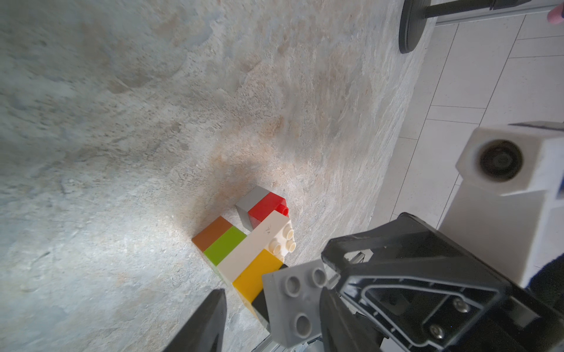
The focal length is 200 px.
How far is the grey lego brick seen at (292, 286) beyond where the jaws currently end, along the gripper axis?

~1.0 centimeters

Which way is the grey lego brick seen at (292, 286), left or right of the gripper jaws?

right

